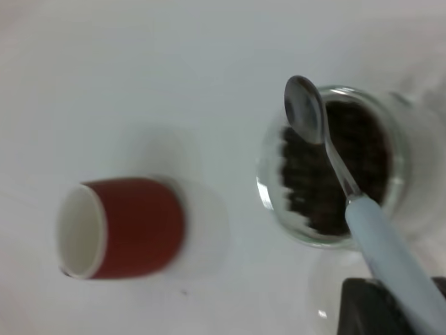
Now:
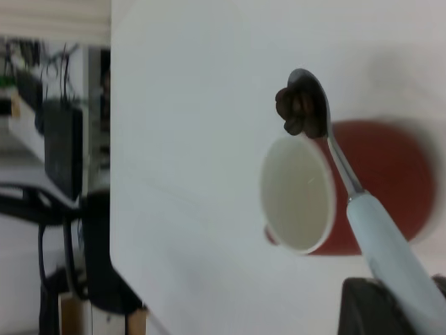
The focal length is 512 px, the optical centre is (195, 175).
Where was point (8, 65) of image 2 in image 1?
out of view
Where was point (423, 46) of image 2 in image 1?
[179, 129]
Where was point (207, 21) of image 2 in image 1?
[32, 89]
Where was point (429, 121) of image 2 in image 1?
[182, 181]
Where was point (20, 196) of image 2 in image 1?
out of view
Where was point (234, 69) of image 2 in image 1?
[53, 132]
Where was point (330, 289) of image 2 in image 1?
[118, 314]
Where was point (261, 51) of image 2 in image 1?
[75, 120]
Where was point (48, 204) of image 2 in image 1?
out of view
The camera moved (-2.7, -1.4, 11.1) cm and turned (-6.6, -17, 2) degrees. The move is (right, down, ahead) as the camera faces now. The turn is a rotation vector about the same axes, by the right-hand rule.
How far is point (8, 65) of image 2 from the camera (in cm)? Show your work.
In image 1: out of view, so can't triangulate
Estimated depth ~ 227.1 cm
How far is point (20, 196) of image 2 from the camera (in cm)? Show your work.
In image 1: out of view, so can't triangulate
Estimated depth ~ 229.3 cm
